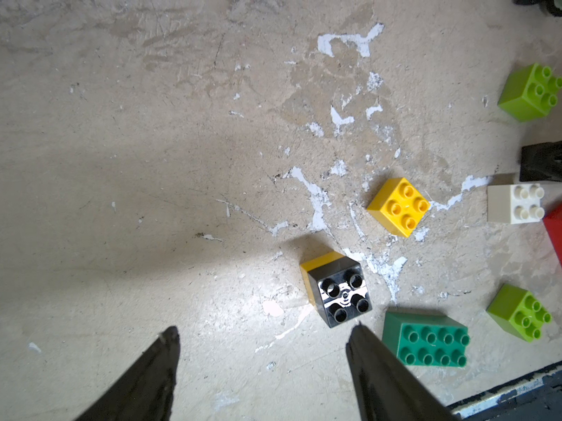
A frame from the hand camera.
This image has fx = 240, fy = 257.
Input: Rotate the picture 90 degrees clockwise. Does the square yellow plastic brick seen at (397, 208) end up above or below the white square seen at (515, 206)?
Output: above
Input: In Hebrew reading order, which of the square yellow plastic brick seen at (397, 208) or the white square seen at (515, 206) would be read first?
Output: the white square
